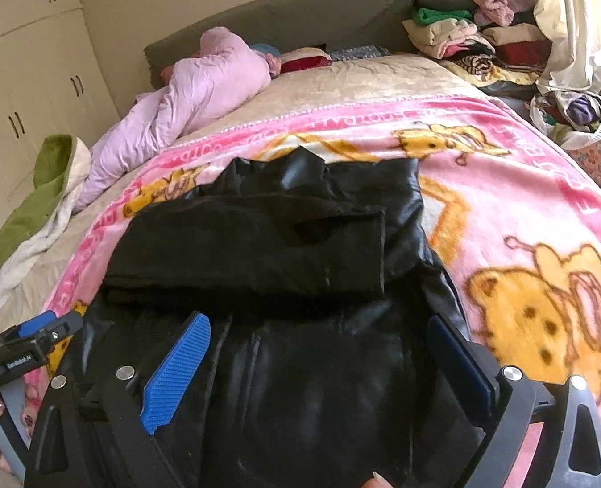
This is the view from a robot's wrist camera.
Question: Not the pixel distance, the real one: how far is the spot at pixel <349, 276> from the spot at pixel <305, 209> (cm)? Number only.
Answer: 10.1

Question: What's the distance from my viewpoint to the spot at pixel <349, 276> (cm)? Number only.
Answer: 22.4

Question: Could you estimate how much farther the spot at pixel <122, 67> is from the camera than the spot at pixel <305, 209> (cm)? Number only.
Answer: 153.3

